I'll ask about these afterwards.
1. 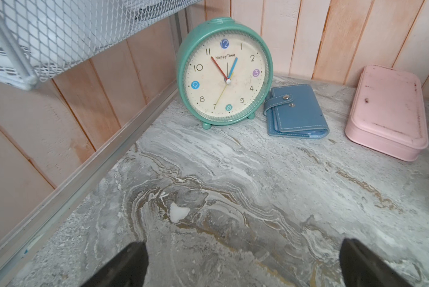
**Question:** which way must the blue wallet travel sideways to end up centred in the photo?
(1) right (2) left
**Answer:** 2

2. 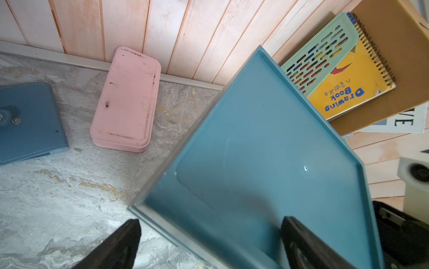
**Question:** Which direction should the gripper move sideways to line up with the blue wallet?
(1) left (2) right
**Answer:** 1

